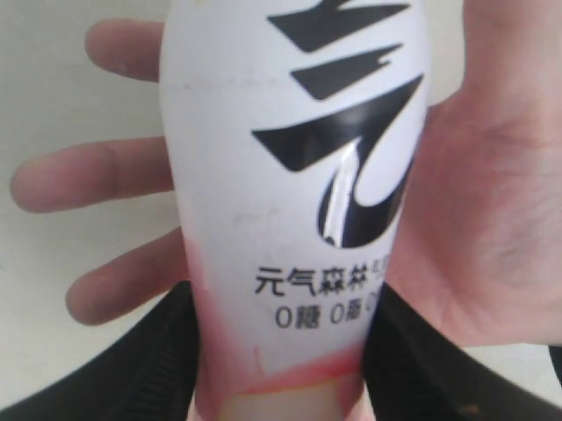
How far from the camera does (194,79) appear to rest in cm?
7.4

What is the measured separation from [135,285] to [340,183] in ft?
0.260

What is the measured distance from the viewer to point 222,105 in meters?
0.073

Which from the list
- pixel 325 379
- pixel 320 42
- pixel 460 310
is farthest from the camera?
pixel 460 310

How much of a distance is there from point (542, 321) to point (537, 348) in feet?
0.353

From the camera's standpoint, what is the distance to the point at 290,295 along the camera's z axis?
0.083 m

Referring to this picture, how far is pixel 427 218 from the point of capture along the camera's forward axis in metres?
0.133

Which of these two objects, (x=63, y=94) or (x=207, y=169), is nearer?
(x=207, y=169)

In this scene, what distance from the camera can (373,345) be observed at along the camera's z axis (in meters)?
0.103

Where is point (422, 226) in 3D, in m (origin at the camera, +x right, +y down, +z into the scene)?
(0.045, 0.010, 0.135)

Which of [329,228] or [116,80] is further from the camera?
[116,80]

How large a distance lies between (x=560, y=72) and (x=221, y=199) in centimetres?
7.2

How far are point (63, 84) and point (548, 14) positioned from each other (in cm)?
17.0

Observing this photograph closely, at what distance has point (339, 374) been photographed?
94mm

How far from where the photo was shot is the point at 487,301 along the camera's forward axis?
0.415ft

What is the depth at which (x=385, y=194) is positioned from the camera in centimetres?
8.1

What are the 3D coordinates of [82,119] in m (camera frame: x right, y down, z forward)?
(-0.082, -0.031, 0.182)
